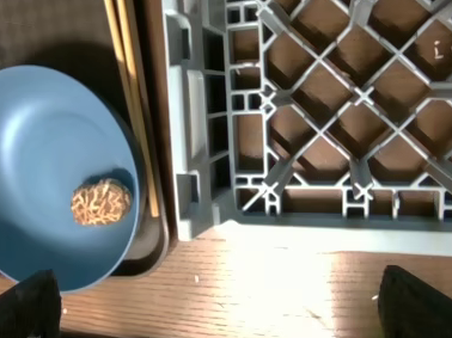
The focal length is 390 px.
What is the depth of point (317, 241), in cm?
29.6
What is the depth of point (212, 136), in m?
0.289
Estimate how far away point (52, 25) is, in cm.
35.7
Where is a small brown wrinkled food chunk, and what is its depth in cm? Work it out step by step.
Location: (102, 201)
Opposite edges: (95, 184), (108, 224)
Size in the image = √((108 − 95)² + (224 − 184)²) = 42 px
Real size ≈ 3.8 cm
Depth = focal length × real size ÷ size in the image = 390 × 3.8 ÷ 42 = 35.3 cm
